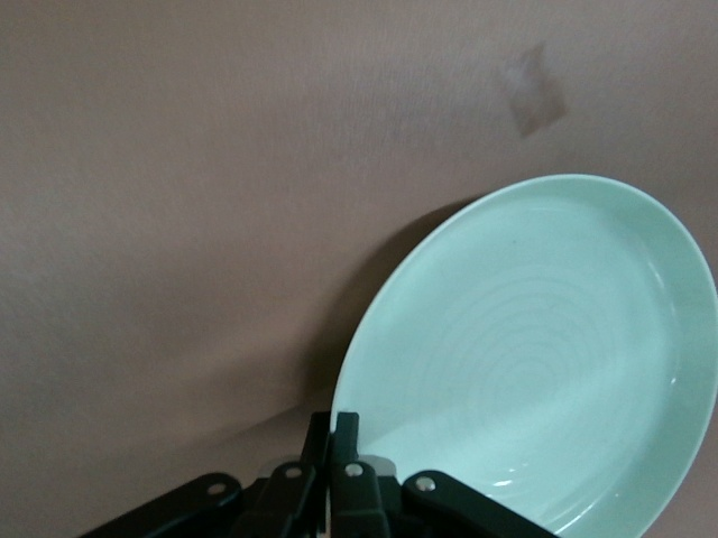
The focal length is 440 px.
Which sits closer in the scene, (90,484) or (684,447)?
(90,484)

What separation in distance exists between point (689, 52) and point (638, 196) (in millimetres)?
75

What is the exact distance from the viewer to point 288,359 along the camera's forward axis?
0.160 meters

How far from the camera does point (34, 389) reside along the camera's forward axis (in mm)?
139

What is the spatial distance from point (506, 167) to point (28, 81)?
16.1 cm

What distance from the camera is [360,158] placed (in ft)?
0.507

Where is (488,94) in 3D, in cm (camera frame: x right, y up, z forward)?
(4.8, 6.8, 16.3)

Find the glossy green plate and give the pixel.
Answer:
[539, 360]

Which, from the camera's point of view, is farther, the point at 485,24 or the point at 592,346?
the point at 592,346

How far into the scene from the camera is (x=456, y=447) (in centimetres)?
17.7

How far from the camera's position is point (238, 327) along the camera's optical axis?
6.03 inches

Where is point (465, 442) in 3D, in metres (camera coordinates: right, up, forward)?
(0.042, -0.069, 0.178)

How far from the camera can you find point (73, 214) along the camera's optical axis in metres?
0.134

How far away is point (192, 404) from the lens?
0.504ft

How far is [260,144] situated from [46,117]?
0.062m

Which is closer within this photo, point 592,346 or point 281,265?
point 281,265

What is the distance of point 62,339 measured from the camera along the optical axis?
13.9 centimetres

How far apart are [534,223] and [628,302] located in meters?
0.063
